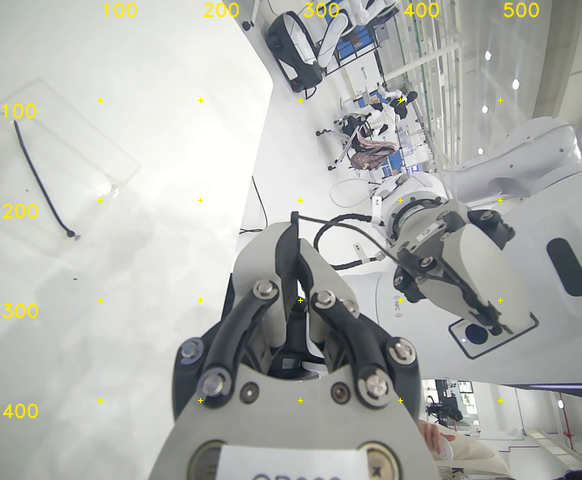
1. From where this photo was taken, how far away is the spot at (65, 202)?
The depth of the spot at (65, 202) is 0.173 m.
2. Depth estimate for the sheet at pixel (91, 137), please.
Along the camera's viewing axis, the sheet at pixel (91, 137) is 0.198 m out.
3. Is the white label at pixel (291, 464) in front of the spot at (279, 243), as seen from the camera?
yep
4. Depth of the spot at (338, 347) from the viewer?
The image puts the spot at (338, 347) at a depth of 0.078 m.
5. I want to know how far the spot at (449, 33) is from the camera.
The spot at (449, 33) has a depth from the camera of 3.971 m.
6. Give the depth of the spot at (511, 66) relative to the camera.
From the viewpoint of this photo, the spot at (511, 66) is 3.456 m away.
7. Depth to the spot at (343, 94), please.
Relative to the camera, the spot at (343, 94) sits at a depth of 4.289 m.
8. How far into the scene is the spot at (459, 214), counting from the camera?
From the viewpoint of this photo, the spot at (459, 214) is 0.153 m away.
